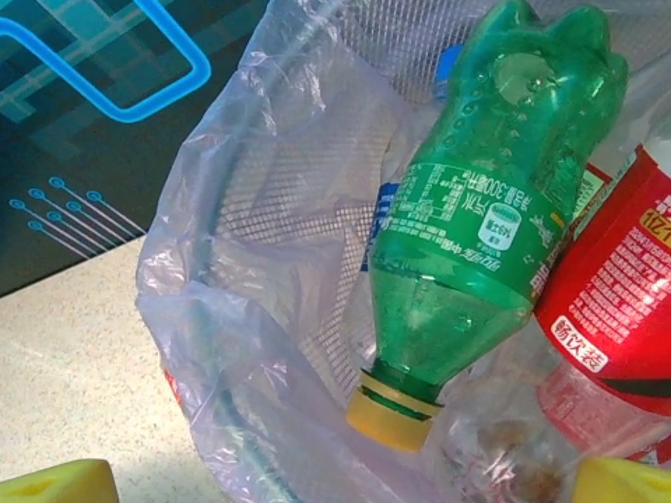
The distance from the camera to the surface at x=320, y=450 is 16.0 cm.
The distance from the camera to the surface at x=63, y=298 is 75.3 cm.
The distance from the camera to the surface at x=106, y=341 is 66.3 cm.
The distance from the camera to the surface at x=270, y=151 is 23.3 cm.
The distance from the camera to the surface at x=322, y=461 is 15.6 cm.
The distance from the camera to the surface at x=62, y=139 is 59.6 cm.
